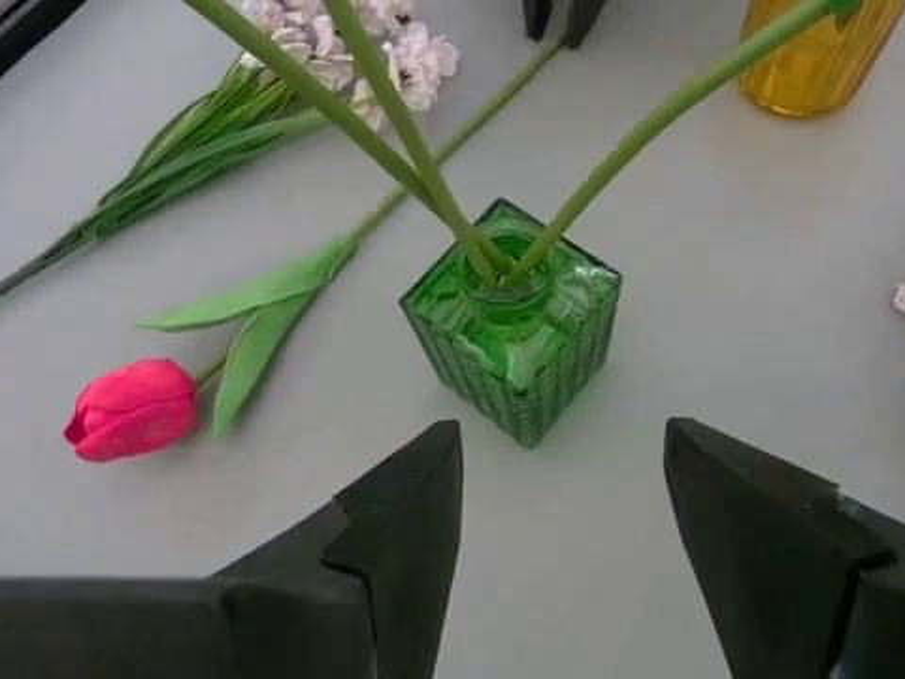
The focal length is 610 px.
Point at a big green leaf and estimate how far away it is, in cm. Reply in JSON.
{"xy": [298, 280], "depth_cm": 26.9}
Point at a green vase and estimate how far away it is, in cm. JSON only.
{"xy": [517, 342], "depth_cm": 18.6}
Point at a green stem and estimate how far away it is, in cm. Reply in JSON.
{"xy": [445, 197], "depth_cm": 15.4}
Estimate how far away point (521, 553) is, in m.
0.227
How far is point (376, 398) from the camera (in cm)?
25.6
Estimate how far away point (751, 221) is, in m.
0.276
